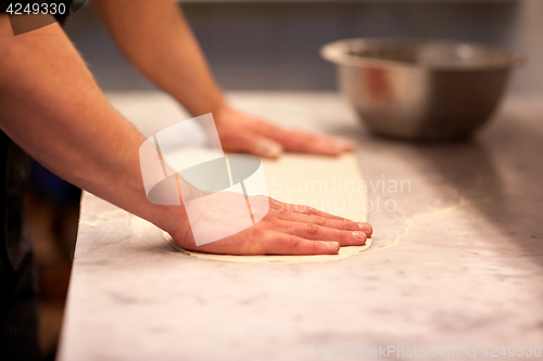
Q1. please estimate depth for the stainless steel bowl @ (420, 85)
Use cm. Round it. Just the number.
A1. 84

